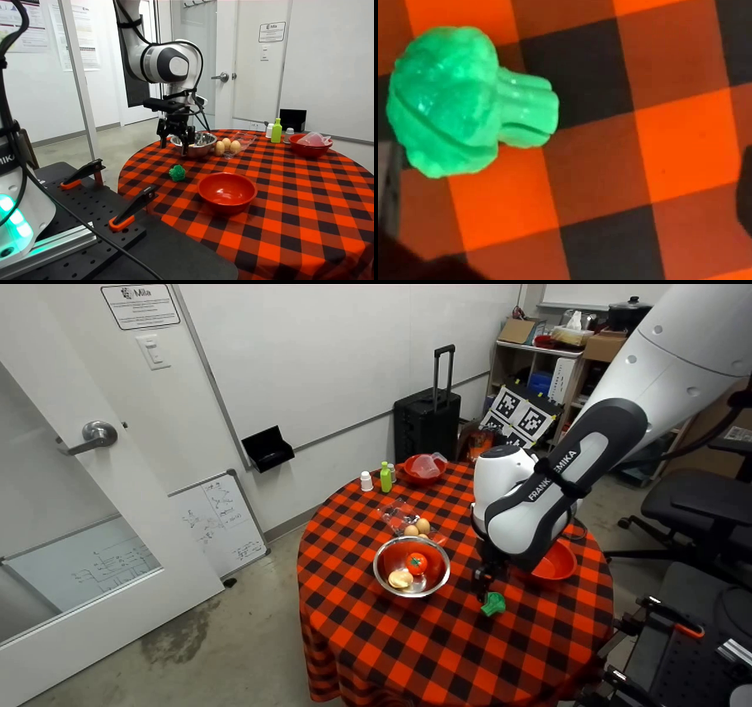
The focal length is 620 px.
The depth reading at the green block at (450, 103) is 20.3 cm.
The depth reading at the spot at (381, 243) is 10.9 cm.
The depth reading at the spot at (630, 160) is 26.7 cm.
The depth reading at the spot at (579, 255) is 27.1 cm.
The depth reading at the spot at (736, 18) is 26.4 cm.
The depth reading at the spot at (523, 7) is 24.3 cm.
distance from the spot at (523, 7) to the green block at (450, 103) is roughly 6.0 cm
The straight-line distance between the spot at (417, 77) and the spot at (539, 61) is 6.0 cm.
